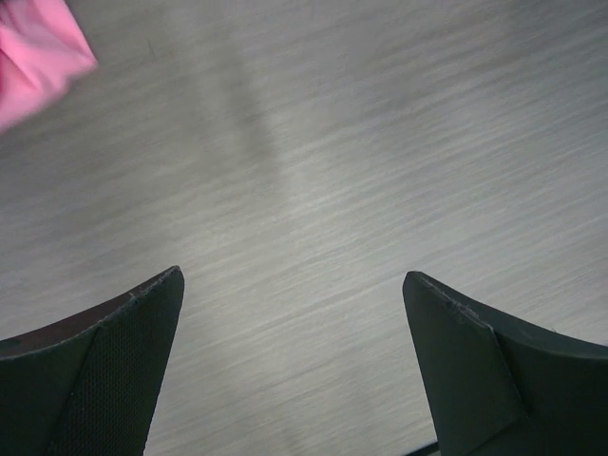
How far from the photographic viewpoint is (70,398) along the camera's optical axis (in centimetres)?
7.4

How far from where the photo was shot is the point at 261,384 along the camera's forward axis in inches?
15.14

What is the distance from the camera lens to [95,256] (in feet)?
1.055

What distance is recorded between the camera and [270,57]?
11.82 inches

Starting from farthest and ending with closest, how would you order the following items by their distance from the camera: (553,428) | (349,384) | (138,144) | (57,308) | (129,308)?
(349,384)
(57,308)
(138,144)
(129,308)
(553,428)

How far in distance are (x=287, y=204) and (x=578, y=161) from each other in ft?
0.973

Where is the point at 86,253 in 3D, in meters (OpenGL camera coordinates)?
(-0.188, -0.020, -0.320)

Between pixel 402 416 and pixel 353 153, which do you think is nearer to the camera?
pixel 353 153

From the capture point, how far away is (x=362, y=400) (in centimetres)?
41.2

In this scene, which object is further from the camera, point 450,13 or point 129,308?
point 450,13

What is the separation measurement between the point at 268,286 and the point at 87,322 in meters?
0.268

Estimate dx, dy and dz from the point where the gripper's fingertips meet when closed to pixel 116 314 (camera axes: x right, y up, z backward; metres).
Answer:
(-0.045, -0.004, 0.054)

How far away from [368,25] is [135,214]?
0.823ft

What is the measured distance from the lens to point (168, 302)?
130 mm

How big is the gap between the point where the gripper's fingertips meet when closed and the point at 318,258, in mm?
207

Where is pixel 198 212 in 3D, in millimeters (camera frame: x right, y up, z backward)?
(-93, 15, -325)

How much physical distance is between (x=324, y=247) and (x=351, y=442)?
0.242m

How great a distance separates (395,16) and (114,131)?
248 millimetres

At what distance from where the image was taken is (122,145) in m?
0.301

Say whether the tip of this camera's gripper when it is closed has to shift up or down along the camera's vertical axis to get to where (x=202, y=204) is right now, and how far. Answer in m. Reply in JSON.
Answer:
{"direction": "up", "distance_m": 0.040}

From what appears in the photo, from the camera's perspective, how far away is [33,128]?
0.287 meters

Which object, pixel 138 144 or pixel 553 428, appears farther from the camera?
pixel 138 144

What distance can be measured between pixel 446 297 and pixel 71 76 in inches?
11.73

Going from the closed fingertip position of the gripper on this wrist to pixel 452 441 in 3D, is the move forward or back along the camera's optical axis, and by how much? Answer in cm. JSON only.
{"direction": "back", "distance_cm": 4.5}

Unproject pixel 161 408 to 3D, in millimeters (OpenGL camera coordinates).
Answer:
(-145, -181, -374)

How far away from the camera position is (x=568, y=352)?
64mm

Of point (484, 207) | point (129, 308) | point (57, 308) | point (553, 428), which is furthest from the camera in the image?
point (484, 207)
